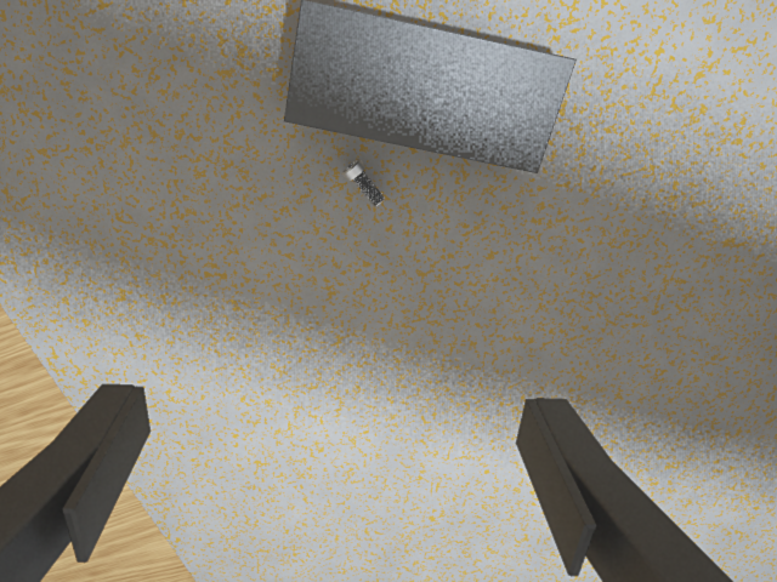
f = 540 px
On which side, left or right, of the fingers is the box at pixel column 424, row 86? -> right
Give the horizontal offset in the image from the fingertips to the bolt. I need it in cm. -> 1.3 centimetres to the right
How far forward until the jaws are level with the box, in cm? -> roughly 23.4 centimetres
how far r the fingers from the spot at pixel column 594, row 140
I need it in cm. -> roughly 31.6 centimetres
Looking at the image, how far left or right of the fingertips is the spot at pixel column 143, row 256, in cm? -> 14.7 centimetres to the left
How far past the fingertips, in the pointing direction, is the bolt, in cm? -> roughly 25.7 centimetres
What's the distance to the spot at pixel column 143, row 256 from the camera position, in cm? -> roughly 39.4 centimetres
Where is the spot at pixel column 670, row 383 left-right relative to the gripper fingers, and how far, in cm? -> 26.3 centimetres to the right
